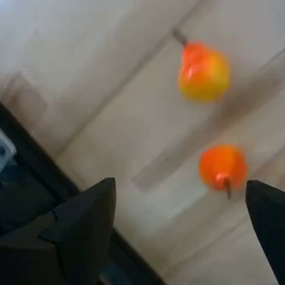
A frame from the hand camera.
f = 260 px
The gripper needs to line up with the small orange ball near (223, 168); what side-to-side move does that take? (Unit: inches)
right by 1.1 inches

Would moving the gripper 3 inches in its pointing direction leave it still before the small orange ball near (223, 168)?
no

